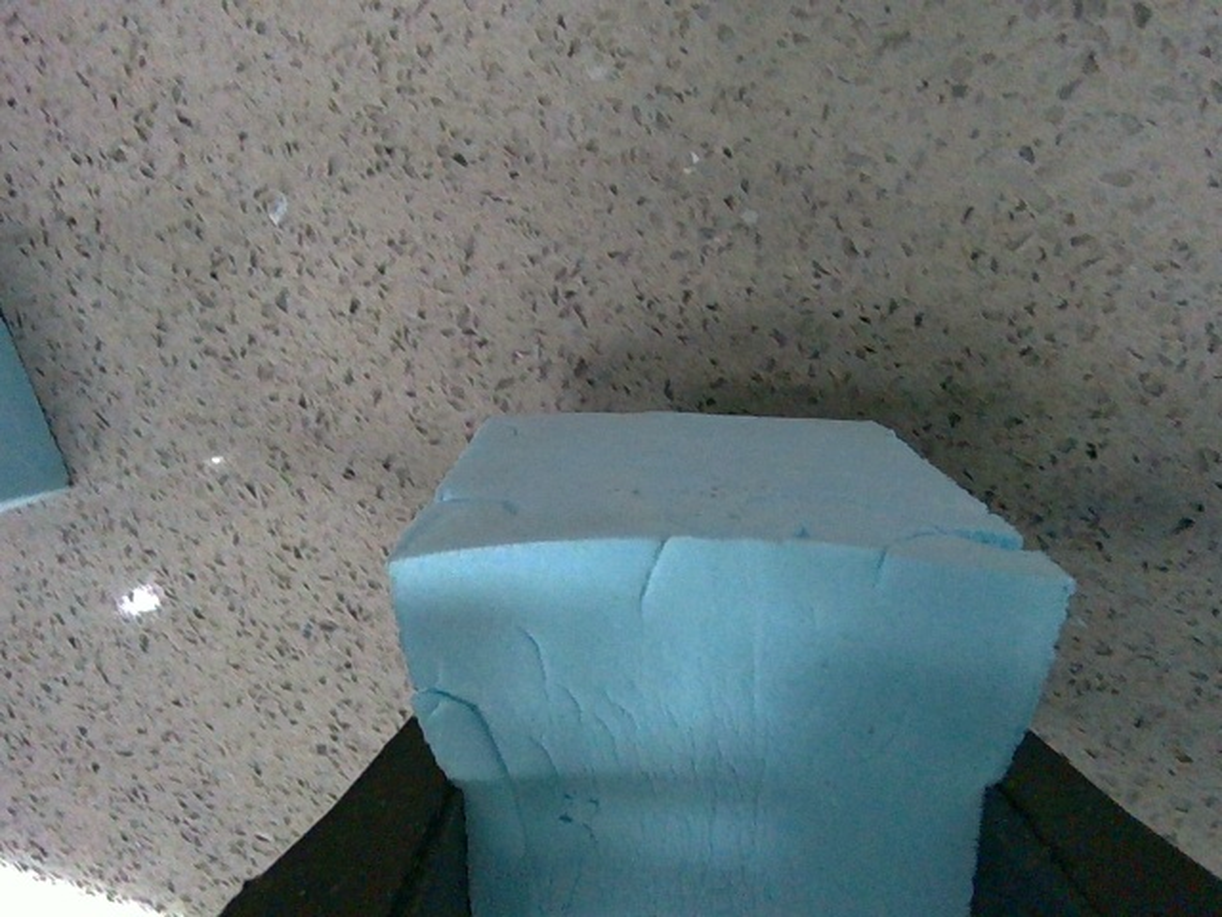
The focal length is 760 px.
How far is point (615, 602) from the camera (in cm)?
6.6
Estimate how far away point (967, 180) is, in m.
0.12
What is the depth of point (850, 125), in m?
0.12
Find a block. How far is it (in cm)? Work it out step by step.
Location: (732, 658)
Endpoints: (409, 664), (1049, 664)
Span in the image = 1049 - 409 = 640 px
Physical span ≈ 5.7 cm
Distance = focal length * physical span / span in the image = 760 * 5.7 / 640 = 6.8 cm
